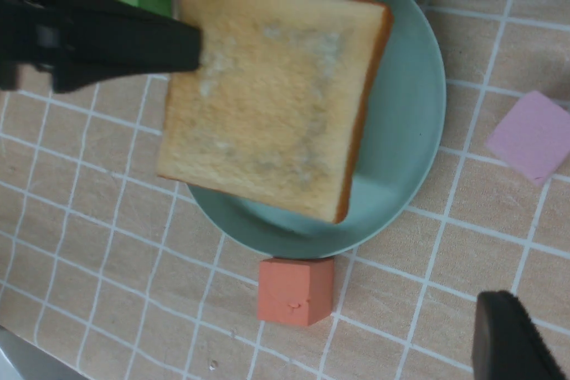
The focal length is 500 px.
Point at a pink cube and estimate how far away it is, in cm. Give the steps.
Pixel: (537, 134)
Opposite edges: (513, 167), (559, 106)
Span in the image = √((559 - 513)² + (167 - 106)²) = 76 px
Physical span ≈ 3.6 cm
Depth = focal length · physical span / span in the image = 500 · 3.6 / 76 = 23.7 cm
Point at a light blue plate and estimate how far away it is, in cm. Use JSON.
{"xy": [279, 233], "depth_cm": 33.0}
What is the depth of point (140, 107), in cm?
37.9
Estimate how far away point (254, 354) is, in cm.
34.1
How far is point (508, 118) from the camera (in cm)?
25.3
